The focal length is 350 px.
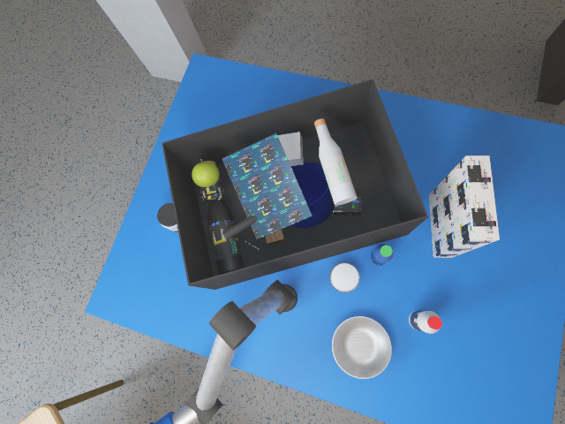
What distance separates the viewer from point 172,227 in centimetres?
104.6

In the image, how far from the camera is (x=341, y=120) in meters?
1.102

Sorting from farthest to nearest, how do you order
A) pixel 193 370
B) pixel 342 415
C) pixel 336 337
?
1. pixel 193 370
2. pixel 342 415
3. pixel 336 337

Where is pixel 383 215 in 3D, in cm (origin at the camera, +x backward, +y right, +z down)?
(-106.0, 30.6, 0.9)

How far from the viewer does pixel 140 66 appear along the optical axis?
2082 mm

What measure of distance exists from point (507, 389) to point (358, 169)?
71.5 cm

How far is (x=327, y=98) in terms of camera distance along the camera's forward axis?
37.95 inches

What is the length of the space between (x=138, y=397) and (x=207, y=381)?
44.20 inches

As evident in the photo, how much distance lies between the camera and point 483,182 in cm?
76.4

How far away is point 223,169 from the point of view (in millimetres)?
1160

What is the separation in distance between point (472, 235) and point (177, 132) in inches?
37.89

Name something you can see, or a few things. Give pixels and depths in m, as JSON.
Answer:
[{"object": "bottle", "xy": [381, 254], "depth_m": 0.919}, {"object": "bowl", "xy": [361, 347], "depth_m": 0.970}, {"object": "book", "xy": [267, 185], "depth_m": 0.908}, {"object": "box", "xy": [463, 208], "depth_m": 0.794}]

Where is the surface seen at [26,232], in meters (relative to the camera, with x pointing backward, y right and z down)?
(-1.883, -1.381, 0.112)

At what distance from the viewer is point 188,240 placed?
3.067ft

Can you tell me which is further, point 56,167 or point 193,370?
point 56,167

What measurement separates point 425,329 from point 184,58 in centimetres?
163.8

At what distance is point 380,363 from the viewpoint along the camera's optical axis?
3.085ft

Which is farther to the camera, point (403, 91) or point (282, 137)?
point (403, 91)
